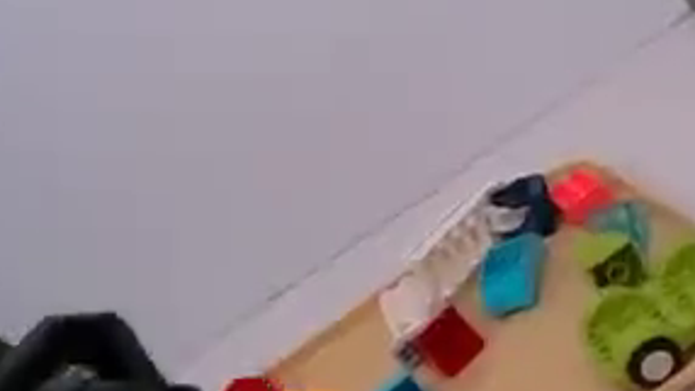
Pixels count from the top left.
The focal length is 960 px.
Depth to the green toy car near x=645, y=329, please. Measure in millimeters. 473
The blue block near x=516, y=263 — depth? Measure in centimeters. 60.3
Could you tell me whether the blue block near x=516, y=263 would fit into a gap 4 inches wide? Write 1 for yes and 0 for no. 1
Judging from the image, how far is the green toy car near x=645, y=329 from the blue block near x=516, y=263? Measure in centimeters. 14.5
